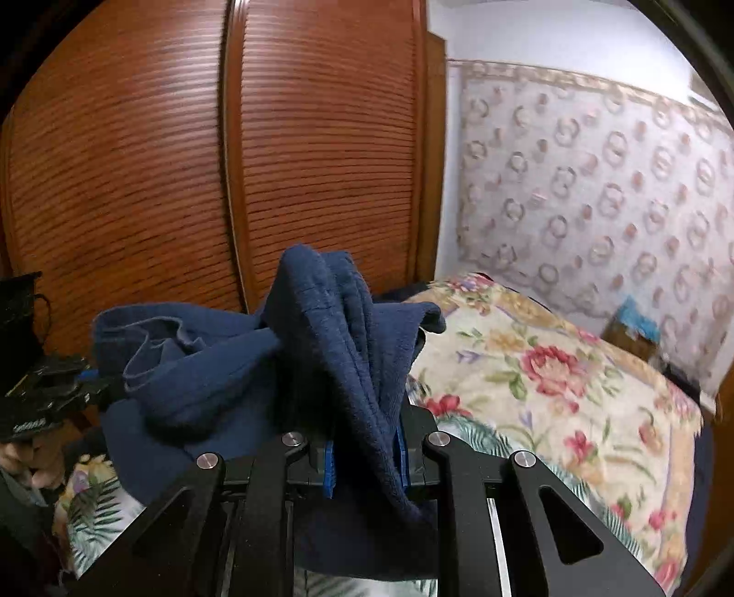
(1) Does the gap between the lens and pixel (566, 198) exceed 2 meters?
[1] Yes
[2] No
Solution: [2] No
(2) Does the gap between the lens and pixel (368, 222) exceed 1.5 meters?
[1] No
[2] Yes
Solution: [1] No
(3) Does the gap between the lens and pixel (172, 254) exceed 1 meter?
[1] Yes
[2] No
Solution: [2] No
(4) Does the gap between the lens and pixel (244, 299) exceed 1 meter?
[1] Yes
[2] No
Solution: [2] No
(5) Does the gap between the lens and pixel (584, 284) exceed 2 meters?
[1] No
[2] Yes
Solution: [1] No
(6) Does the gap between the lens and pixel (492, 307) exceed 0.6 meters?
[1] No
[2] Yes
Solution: [2] Yes
